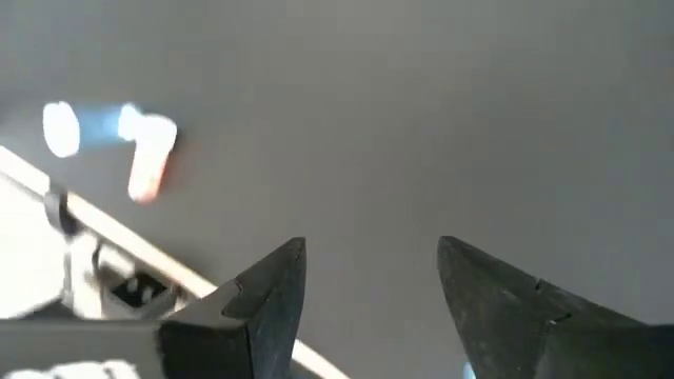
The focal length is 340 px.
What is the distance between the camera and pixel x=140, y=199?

It's 12.4 inches away.

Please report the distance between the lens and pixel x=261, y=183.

That's 10.0 inches.

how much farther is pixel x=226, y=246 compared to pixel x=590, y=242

Close to 4.2 inches.

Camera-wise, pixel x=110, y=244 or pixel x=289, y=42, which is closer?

Looks like pixel x=289, y=42.

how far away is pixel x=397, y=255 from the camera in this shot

Around 9.0 inches.

